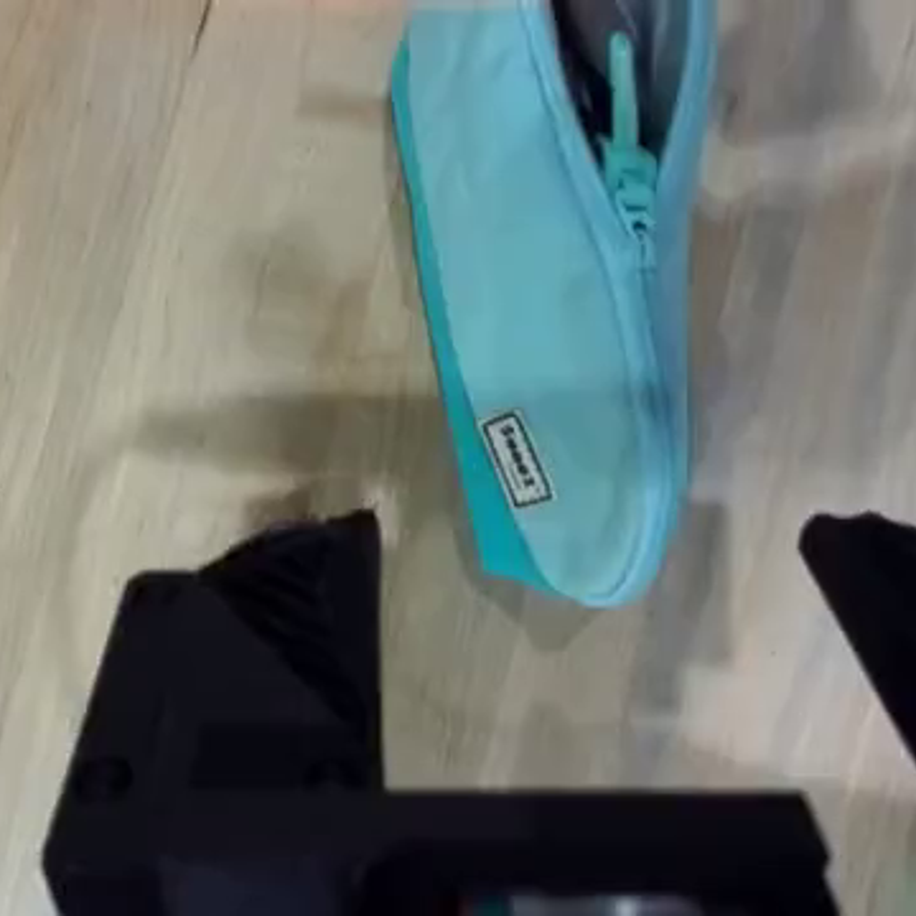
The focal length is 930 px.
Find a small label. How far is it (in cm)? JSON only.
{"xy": [507, 436], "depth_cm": 31.6}
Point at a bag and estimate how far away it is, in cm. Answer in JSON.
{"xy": [548, 90], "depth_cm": 27.4}
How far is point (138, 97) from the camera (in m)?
0.365
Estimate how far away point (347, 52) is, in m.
0.366
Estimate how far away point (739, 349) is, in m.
0.364
